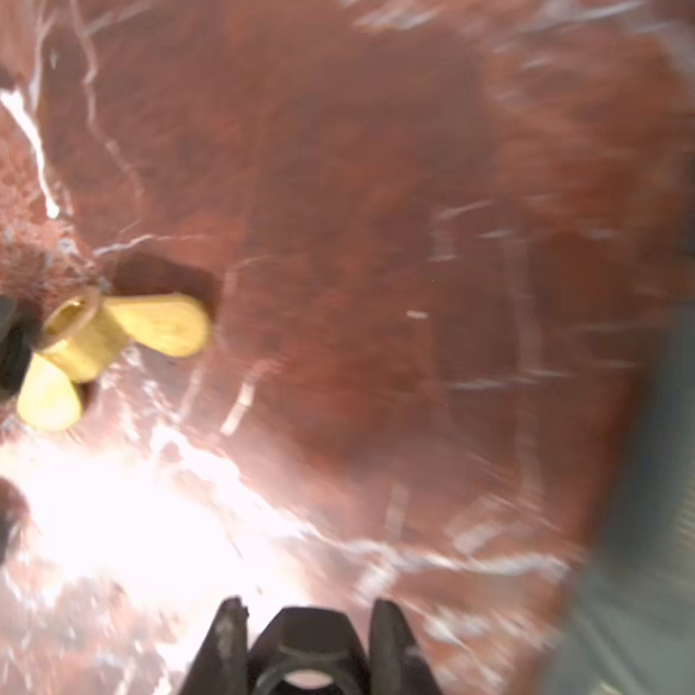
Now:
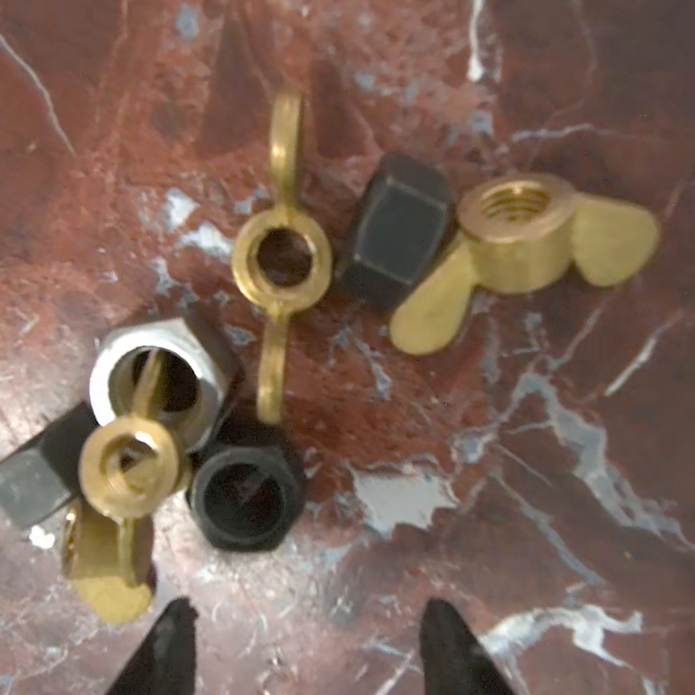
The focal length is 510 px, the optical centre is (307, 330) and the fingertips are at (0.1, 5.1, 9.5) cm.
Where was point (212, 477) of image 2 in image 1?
out of view
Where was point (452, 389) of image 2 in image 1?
[106, 448]
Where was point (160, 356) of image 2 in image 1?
out of view
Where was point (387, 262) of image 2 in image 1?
out of view
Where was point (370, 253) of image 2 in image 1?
out of view
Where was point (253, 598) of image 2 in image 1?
out of view
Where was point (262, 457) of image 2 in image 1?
out of view
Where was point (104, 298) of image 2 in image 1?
out of view
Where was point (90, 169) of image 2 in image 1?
out of view
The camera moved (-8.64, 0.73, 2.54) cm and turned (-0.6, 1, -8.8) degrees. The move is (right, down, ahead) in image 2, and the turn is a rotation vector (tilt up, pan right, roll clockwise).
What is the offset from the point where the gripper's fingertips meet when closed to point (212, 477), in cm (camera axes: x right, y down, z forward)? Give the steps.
Same point in image 1: out of view, so can't triangulate
Depth by eye ≈ 9.6 cm
Right of the camera ≈ -1.8 cm
Down from the camera ≈ 2.6 cm
Offset = (right, down, depth) - fingertips = (-1.8, 2.6, 9.6) - (0.1, 5.1, 9.5) = (-1.9, -2.5, 0.1) cm
Between the fingers? no
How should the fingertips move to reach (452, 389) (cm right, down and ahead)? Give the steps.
Same point in image 1: (106, 448)
Lens distortion: small
Without the rotation = (106, 448) rotated by (0.6, -1, 8.8) degrees = (81, 410)
Disparity in x = 81 - 452 = -371 px
Pixels from centre = 81 - 307 = -226 px
Depth = (focal length * move right - pixels from centre * move ahead) / disparity = (510 * (-8.64) - (-226) * 2.54) / (-371) = (-4406.4 - (-574.04)) / (-371) = -3832.36 / (-371) = 10.3 cm
Right of the camera = (x - centre x) * depth / focal length = (452 - 307) * 10.3 / 510 = 2.9 cm
Down from the camera = (y - centre y) * depth / focal length = (389 - 330) * 10.3 / 510 = 1.2 cm
Offset = (right, down, depth) - fingertips = (2.9, 1.2, 10.3) - (0.1, 5.1, 9.5) = (2.8, -3.9, 0.8) cm
Between the fingers? no
